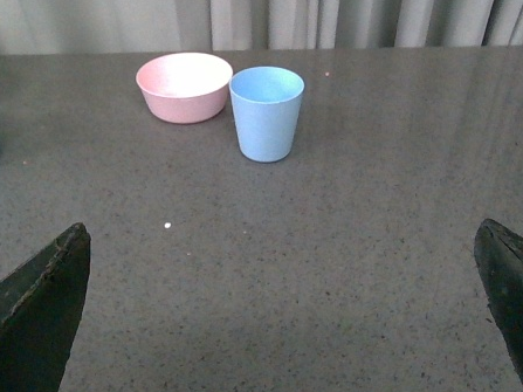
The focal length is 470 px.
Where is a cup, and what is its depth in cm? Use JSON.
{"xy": [274, 105], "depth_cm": 44.9}
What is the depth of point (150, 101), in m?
0.56
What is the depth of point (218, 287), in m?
0.36
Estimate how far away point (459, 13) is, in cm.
71.7
